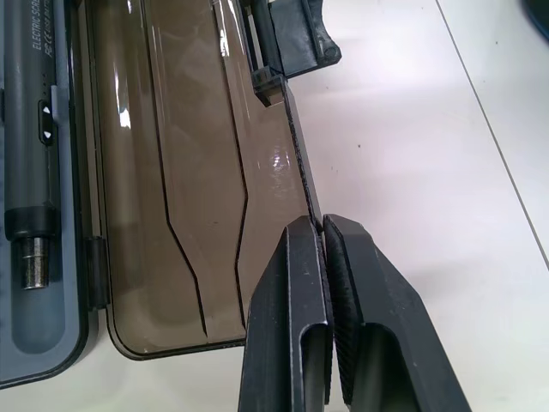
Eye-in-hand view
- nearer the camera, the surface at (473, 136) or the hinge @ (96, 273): The hinge @ (96, 273).
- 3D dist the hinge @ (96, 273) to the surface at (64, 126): 0.064 meters.
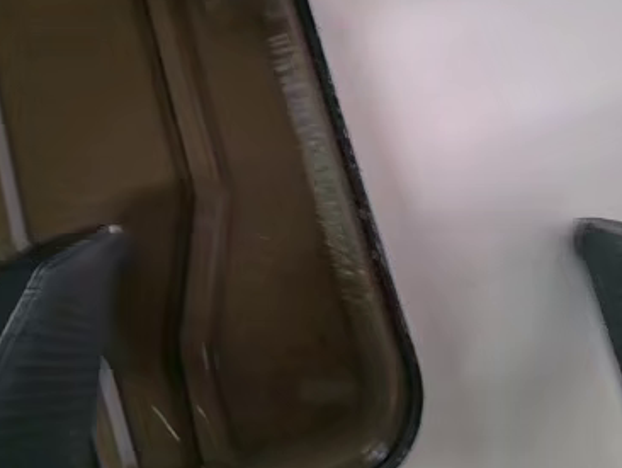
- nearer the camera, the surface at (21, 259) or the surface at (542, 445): The surface at (21, 259).
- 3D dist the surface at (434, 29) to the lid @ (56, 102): 0.062 meters.
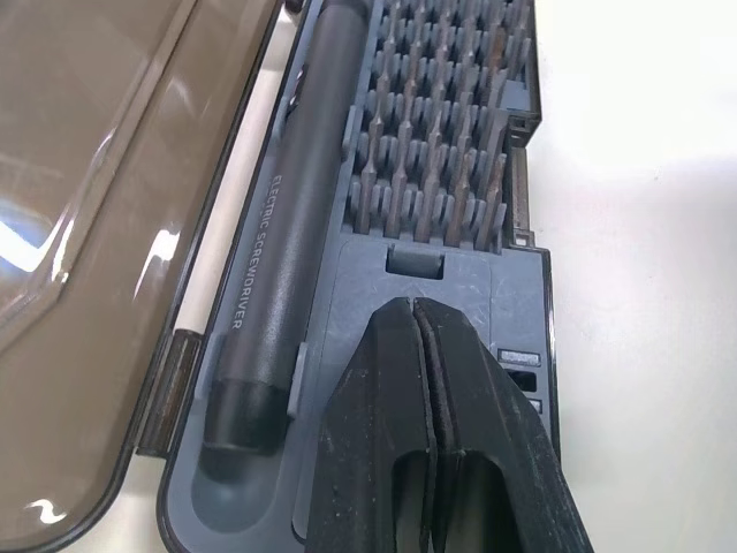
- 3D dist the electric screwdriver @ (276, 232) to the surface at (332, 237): 0.015 meters.
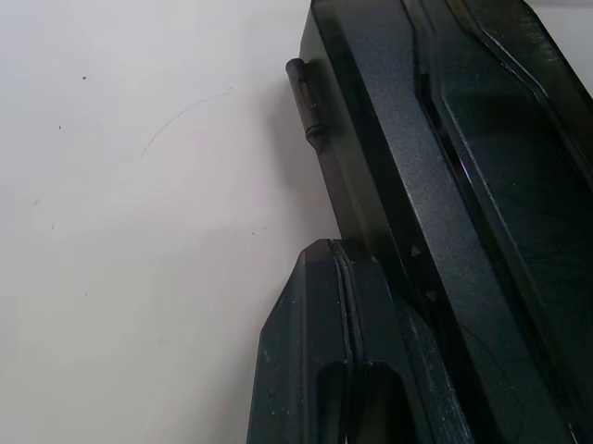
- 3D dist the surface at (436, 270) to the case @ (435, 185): 0.019 meters.
